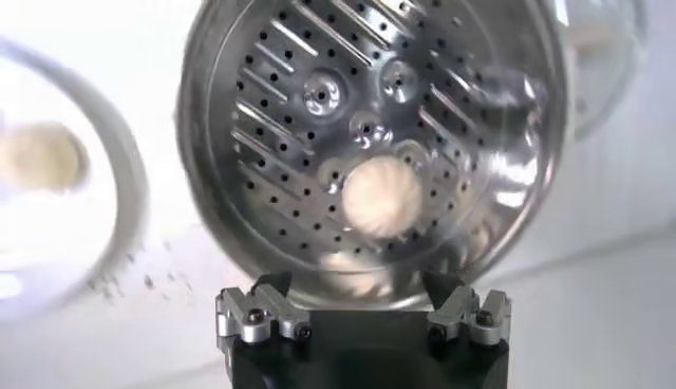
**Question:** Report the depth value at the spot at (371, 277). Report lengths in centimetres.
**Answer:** I'd estimate 33 cm.

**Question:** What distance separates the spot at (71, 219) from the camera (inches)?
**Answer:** Looks like 17 in.

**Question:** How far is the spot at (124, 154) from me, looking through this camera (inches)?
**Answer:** 17 in or so.

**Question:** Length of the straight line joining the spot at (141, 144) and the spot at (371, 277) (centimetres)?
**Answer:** Roughly 33 cm in a straight line.

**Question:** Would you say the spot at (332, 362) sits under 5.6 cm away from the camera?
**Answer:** no

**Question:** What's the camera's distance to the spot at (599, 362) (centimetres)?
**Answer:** Depth: 64 cm.

